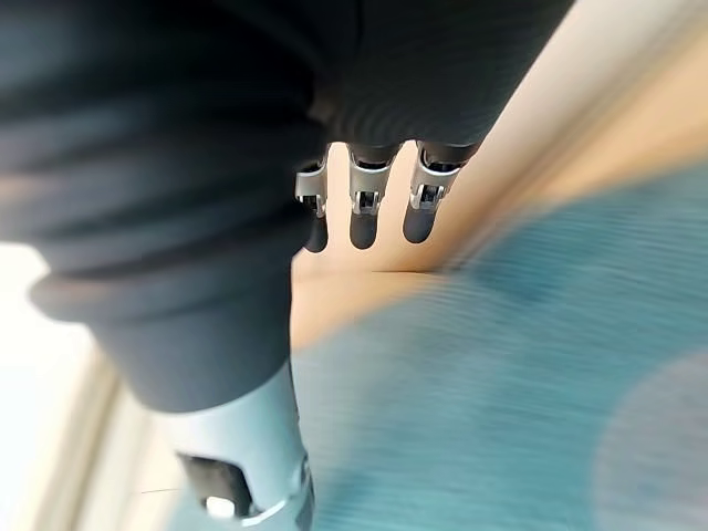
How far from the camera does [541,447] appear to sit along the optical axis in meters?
0.15

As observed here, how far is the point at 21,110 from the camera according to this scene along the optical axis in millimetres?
39

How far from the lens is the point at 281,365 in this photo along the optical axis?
7.7 cm

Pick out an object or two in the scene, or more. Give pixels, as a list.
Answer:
- teal cushion [499, 387]

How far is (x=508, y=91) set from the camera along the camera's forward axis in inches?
2.74

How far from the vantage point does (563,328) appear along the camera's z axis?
0.17 meters

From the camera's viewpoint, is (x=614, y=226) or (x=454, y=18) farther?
(x=614, y=226)

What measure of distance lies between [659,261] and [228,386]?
0.615ft

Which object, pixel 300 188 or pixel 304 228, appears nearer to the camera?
pixel 304 228

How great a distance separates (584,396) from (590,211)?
95mm

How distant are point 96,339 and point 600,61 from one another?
0.746 feet

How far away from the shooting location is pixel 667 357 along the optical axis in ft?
0.45

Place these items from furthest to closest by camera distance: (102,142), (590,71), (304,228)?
(590,71)
(304,228)
(102,142)

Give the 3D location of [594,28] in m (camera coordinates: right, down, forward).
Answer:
(0.117, -0.118, 0.155)

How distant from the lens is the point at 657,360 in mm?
139

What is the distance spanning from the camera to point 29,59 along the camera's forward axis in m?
0.04

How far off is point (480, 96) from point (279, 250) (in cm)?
5.1

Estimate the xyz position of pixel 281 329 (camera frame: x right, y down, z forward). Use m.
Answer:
(-0.014, 0.011, 0.073)
